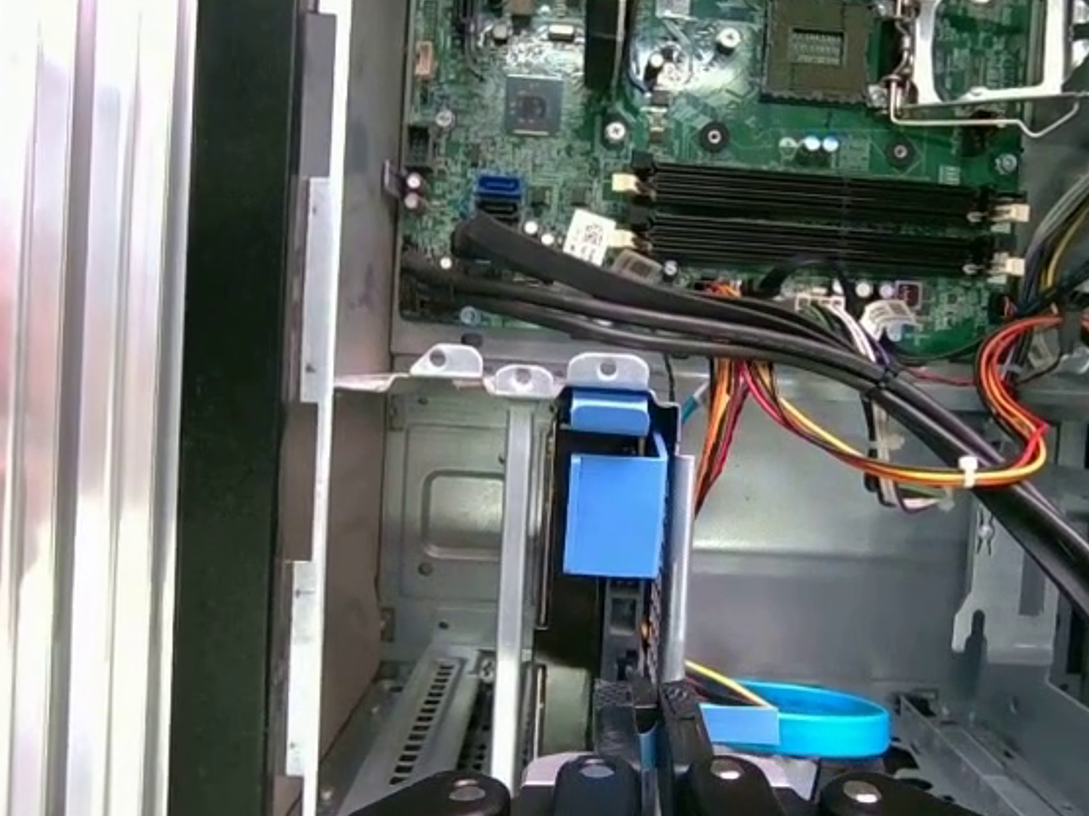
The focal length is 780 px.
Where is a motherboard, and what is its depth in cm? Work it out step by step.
Location: (650, 95)
Endpoints: (409, 99), (1021, 142)
Apparent span = √((1021 − 409)² + (142 − 99)²) = 614 px
Real span ≈ 24.3 cm
Distance = focal length × real span ÷ apparent span = 780 × 24.3 ÷ 614 = 30.9 cm
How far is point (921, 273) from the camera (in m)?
0.306
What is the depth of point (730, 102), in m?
0.304
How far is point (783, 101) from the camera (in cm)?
30.4
